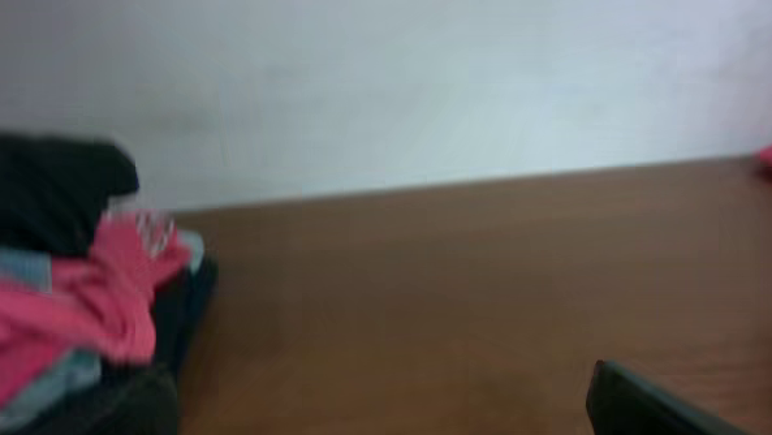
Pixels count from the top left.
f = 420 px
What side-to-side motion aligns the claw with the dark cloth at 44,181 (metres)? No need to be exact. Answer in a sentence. The TCP must translate sideways to align with the dark cloth at 44,181, by 0.23 metres to the left.
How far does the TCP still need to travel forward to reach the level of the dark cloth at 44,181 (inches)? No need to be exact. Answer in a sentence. The axial distance from the jaws to the dark cloth at 44,181 is 8 inches.
